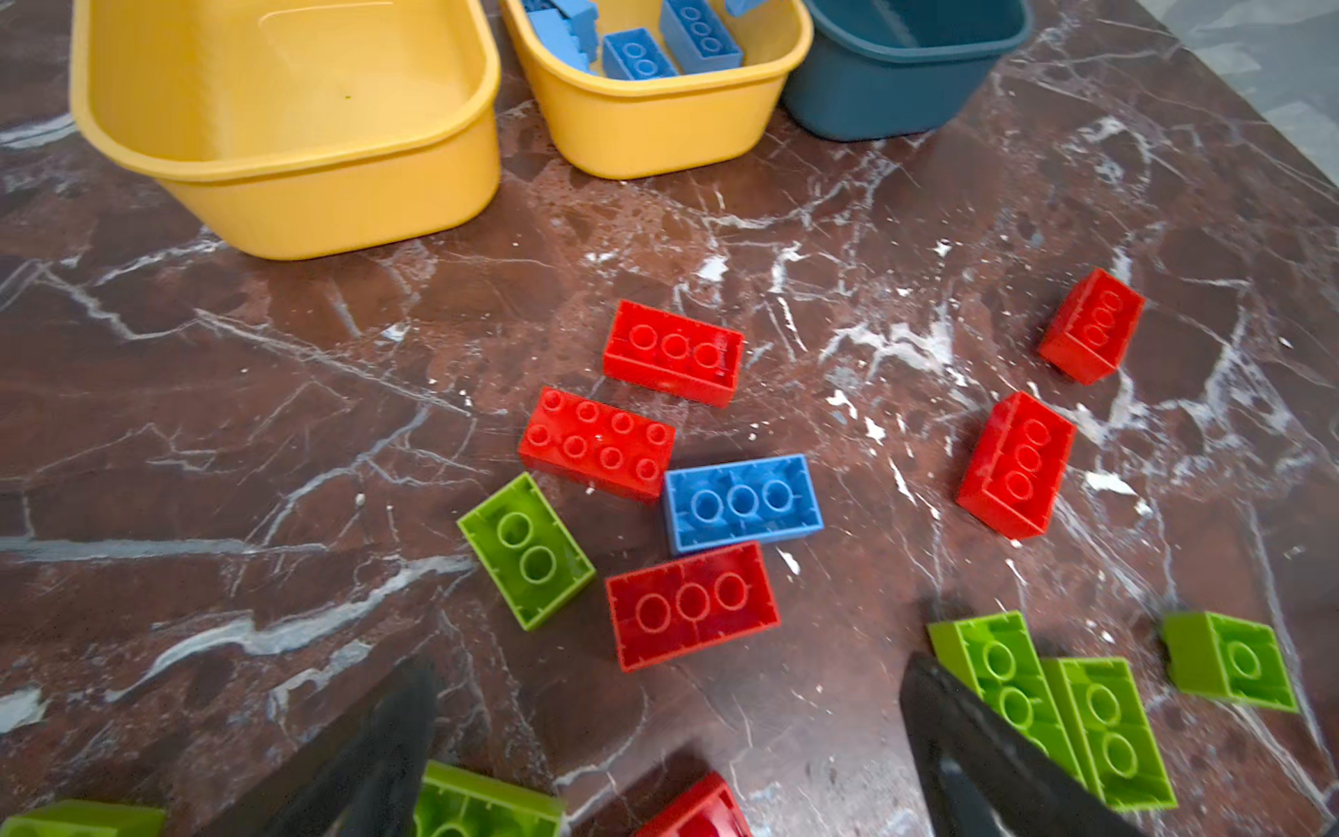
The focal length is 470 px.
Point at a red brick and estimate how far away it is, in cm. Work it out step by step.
Pixel: (692, 605)
Endpoints: (614, 626), (769, 583)
Apparent size = √((769 − 614)² + (626 − 583)²) = 161 px
Physical size ≈ 6.4 cm
Depth = focal length × physical size / apparent size = 470 × 6.4 / 161 = 18.7 cm
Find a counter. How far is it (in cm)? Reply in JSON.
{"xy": [217, 434], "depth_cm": 20.6}
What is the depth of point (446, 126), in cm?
20.3
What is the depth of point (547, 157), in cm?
29.2
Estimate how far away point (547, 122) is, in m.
0.28
